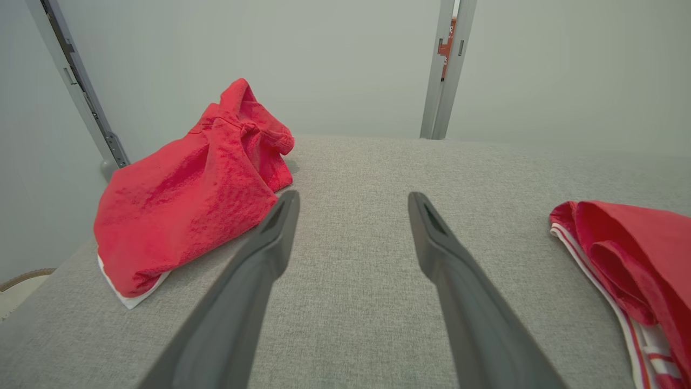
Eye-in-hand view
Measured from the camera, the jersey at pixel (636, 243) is 18.3 cm away.
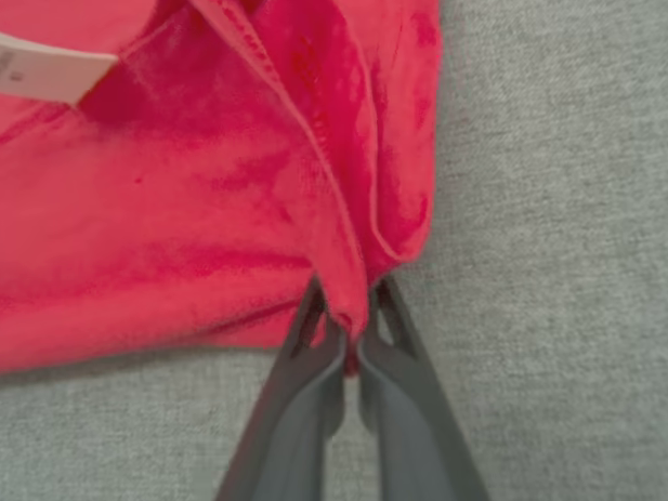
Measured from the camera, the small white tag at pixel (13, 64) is 12.6 cm away.
